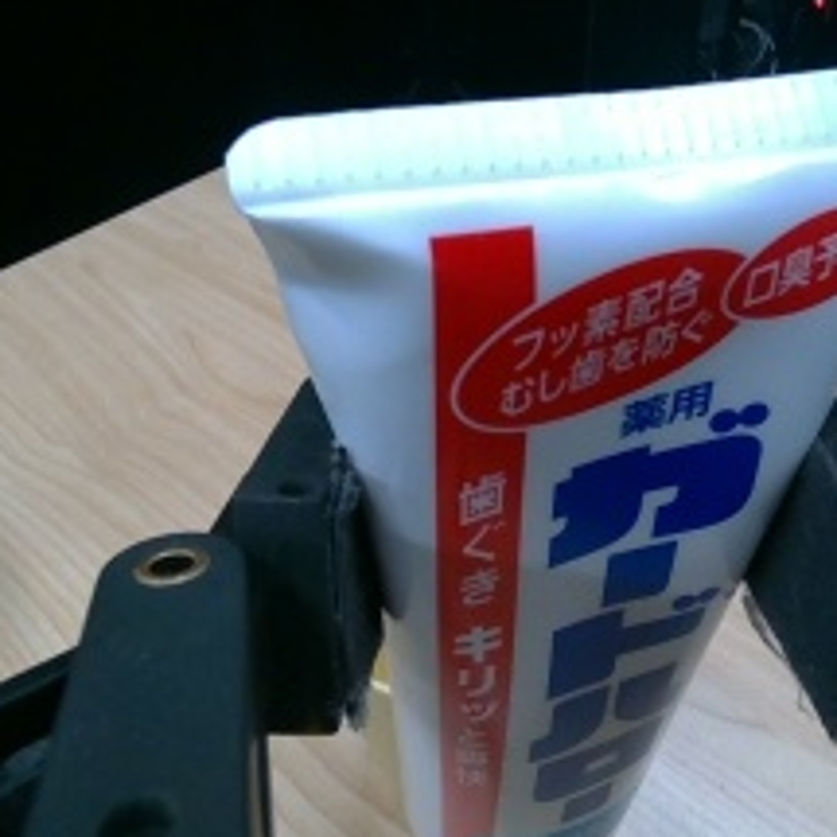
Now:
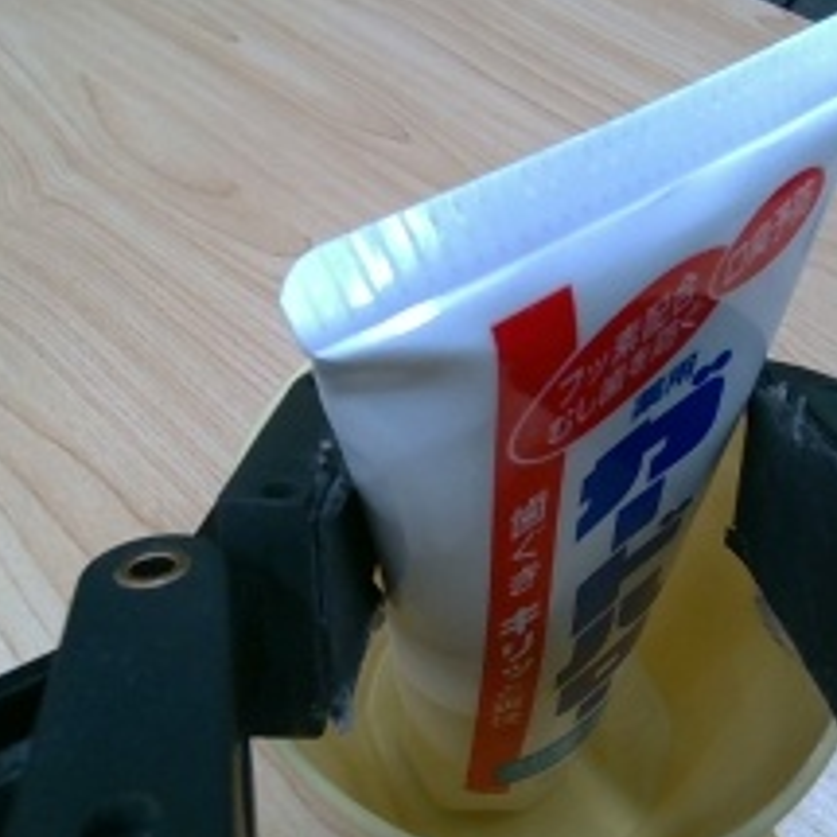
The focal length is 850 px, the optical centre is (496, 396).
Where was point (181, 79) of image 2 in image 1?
[251, 328]
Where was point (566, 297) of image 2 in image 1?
moved
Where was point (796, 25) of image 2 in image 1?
hidden
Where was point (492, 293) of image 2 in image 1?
moved
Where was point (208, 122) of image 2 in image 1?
[270, 357]
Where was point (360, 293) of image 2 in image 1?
moved
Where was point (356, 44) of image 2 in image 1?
hidden
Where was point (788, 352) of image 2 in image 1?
hidden
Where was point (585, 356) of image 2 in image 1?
on the gripper
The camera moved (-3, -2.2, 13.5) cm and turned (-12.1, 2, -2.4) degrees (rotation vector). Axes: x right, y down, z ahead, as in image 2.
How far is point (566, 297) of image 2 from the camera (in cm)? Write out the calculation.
Match in image 1: it moved, so can't triangulate
Depth ≈ 6.2 cm
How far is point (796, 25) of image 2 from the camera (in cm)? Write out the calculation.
Match in image 1: hidden, so can't triangulate
Depth ≈ 36.2 cm
